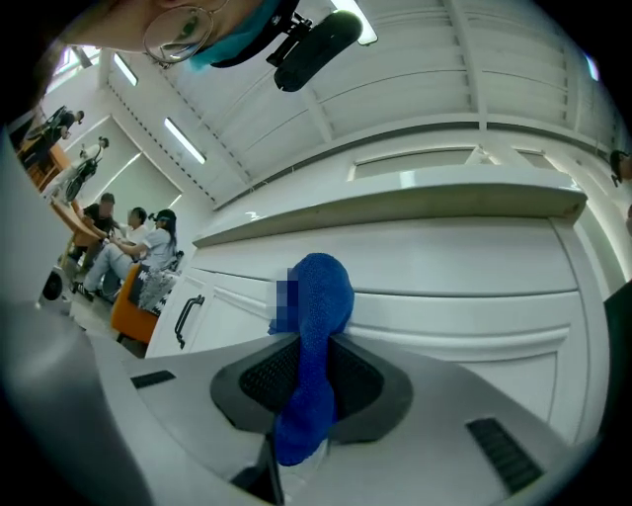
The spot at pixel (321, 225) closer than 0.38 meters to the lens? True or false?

true

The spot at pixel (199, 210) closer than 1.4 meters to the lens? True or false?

false

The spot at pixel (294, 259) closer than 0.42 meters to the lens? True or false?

true

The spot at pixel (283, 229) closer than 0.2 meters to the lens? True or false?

false

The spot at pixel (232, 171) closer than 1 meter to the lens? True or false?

false

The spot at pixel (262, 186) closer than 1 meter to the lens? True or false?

false

